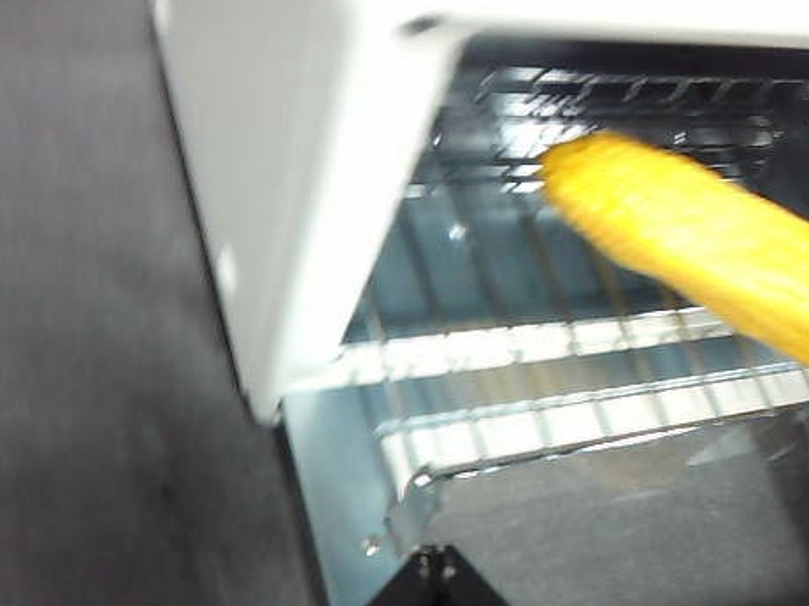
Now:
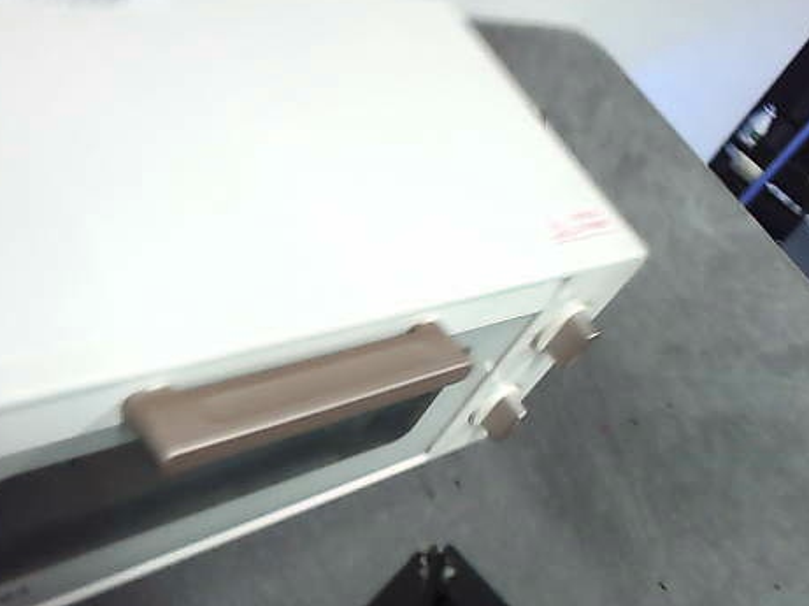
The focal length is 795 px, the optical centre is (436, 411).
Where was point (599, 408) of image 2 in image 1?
out of view
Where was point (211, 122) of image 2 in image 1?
out of view
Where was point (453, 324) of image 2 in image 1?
out of view
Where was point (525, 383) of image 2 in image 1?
out of view
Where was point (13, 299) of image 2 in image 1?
out of view
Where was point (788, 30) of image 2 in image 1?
out of view
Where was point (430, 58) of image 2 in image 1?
out of view
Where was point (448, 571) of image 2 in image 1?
on the gripper
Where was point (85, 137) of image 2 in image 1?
out of view
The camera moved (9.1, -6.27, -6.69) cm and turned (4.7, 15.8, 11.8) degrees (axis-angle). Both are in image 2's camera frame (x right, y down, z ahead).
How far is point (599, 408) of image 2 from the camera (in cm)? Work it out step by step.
In image 1: out of view, so can't triangulate
Depth by eye ≈ 66.0 cm
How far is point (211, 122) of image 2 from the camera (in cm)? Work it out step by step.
In image 1: out of view, so can't triangulate
Depth by eye ≈ 32.7 cm
